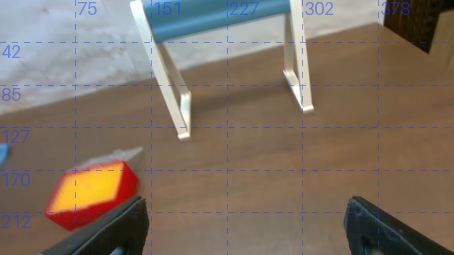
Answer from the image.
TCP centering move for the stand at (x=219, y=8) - 2.1 inches to the left, 1.5 inches up.
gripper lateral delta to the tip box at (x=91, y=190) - 10.8 inches to the left.
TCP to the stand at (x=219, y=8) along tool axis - 16.4 inches.
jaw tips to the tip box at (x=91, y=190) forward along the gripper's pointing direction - 9.9 inches.
